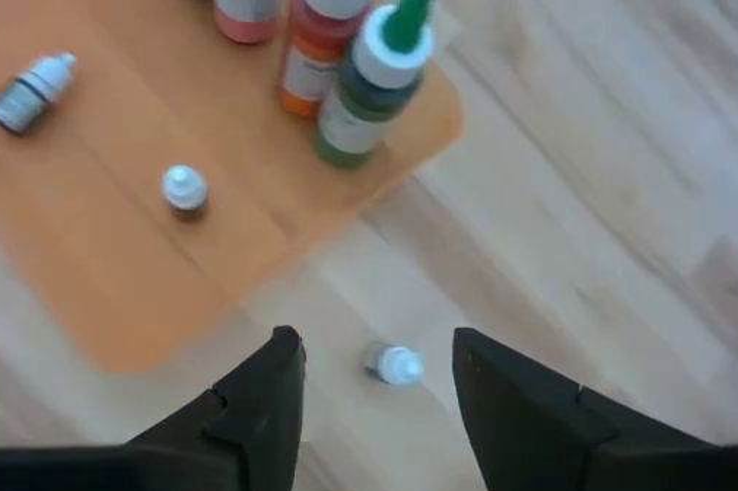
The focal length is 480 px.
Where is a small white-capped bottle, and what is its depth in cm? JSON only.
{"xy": [22, 101], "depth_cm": 22.1}
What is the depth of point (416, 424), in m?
0.254
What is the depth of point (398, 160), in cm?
27.6
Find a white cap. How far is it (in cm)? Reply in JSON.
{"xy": [48, 76], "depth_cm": 22.6}
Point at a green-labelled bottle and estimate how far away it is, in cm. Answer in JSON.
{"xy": [379, 80], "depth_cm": 18.3}
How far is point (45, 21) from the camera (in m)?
0.247
